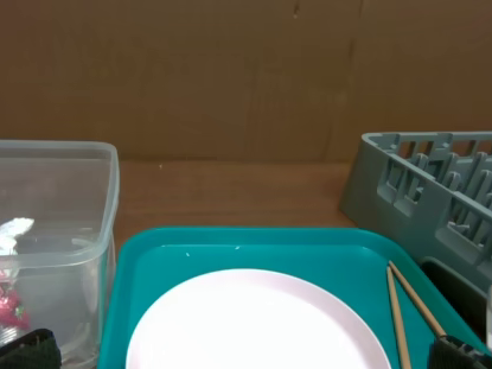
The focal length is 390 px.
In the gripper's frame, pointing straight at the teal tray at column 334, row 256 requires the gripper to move down.
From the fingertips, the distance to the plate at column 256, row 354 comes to 21.0 centimeters.
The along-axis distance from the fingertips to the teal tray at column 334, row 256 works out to 28.8 centimeters.
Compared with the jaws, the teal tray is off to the right.
